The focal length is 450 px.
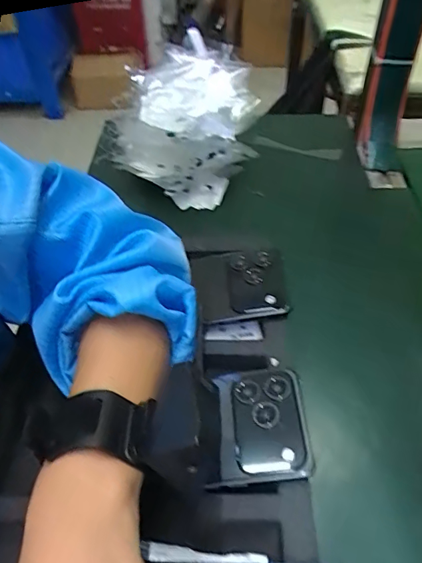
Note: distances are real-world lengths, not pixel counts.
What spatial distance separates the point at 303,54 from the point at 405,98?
2.674 ft

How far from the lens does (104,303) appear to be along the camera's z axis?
10.59 inches

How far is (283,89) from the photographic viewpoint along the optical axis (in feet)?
5.19

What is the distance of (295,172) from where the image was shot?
577 mm

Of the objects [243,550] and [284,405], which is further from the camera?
[284,405]

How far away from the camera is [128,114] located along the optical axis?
526mm

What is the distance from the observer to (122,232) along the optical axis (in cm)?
29.9

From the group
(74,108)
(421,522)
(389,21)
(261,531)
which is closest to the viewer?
(261,531)

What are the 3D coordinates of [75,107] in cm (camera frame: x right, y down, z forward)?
(-59.8, -76.9, 197.2)

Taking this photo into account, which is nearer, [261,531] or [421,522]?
[261,531]

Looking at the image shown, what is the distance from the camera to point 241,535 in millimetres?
264

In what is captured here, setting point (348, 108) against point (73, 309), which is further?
point (348, 108)

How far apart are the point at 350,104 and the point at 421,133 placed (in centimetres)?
13.8

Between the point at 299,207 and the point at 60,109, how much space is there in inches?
70.24

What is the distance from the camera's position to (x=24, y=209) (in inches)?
10.17

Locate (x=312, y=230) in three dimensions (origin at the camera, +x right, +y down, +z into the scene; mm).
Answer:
(140, -70, 617)

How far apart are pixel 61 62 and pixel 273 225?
5.728ft

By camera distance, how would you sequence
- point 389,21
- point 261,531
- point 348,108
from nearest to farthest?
point 261,531 < point 389,21 < point 348,108

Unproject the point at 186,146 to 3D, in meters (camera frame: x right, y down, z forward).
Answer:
(-0.027, -0.150, 0.496)

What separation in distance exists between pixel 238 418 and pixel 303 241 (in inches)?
15.15

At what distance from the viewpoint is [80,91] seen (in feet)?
6.41

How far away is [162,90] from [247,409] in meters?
0.38

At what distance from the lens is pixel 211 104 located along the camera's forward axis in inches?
20.03
